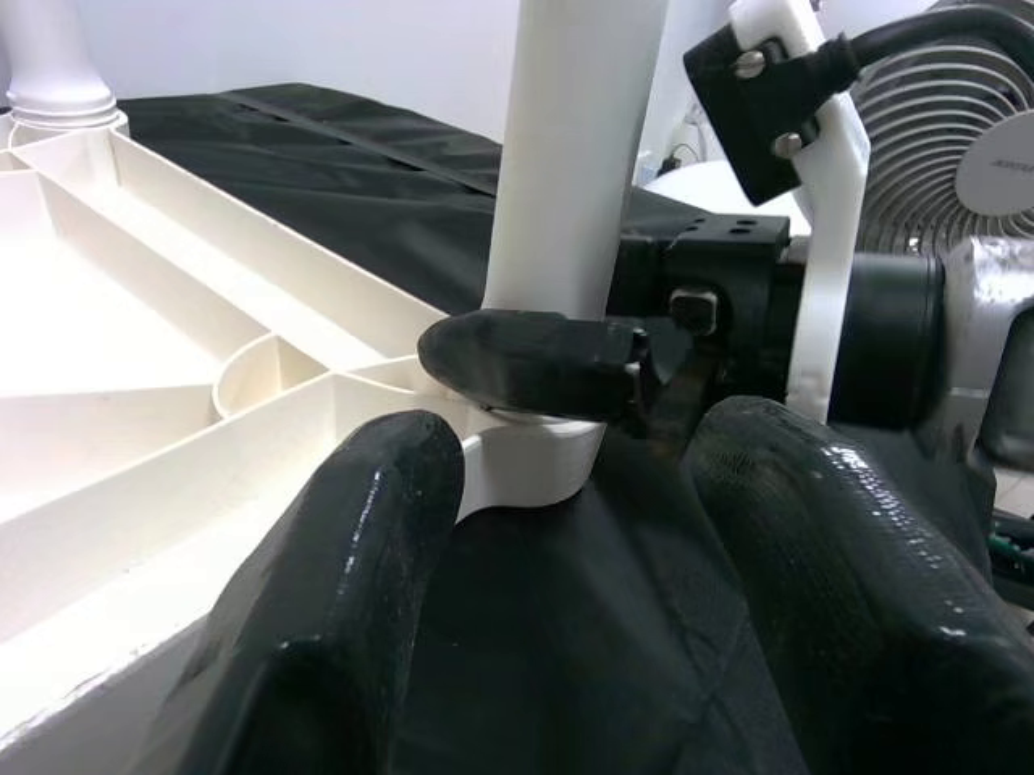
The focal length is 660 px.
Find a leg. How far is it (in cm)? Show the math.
Pixel: (574, 163)
Endpoints: (505, 145), (633, 161)
Span in pixels = √((633 − 505)² + (161 − 145)²) = 129 px
Real span ≈ 3.2 cm
Depth = focal length × real span ÷ span in pixels = 660 × 3.2 ÷ 129 = 16.4 cm
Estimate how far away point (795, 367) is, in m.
0.143
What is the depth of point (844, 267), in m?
0.139
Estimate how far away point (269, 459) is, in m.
0.161
